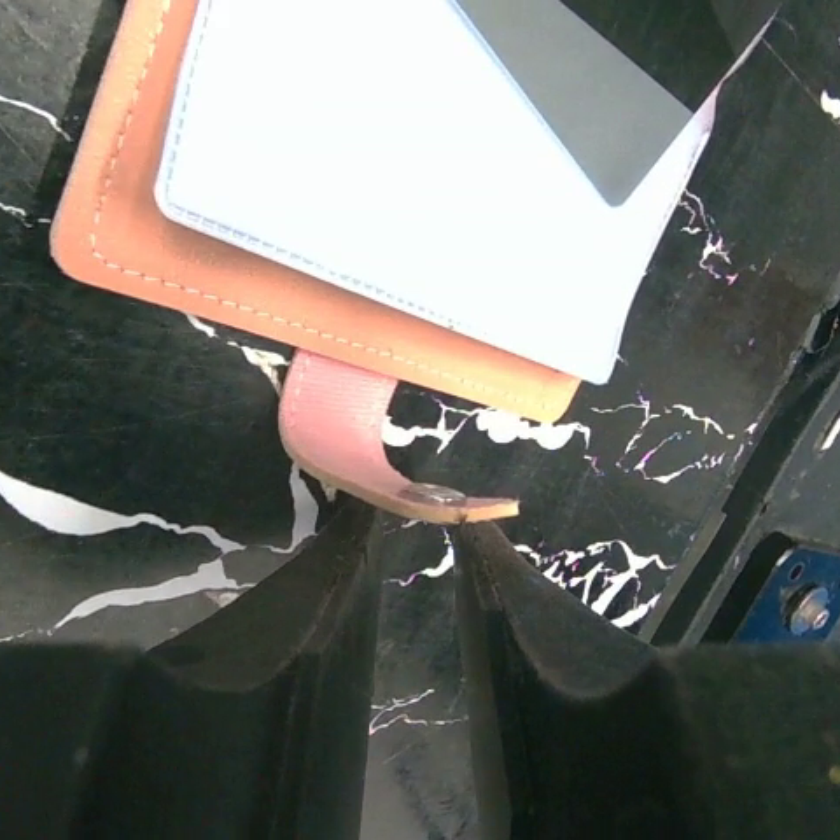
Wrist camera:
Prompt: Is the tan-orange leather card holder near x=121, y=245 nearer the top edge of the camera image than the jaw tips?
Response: yes

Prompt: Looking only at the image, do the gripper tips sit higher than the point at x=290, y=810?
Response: yes

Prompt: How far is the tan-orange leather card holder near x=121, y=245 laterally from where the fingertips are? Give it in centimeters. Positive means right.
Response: -3.8

